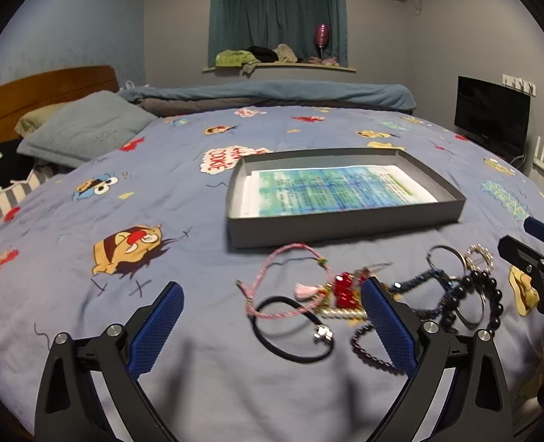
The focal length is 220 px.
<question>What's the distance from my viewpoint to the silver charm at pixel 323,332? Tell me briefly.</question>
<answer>13.7cm or so.</answer>
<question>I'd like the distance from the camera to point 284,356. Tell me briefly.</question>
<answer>About 12.6cm from the camera.</answer>
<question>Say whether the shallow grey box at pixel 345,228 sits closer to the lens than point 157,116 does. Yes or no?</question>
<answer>yes</answer>
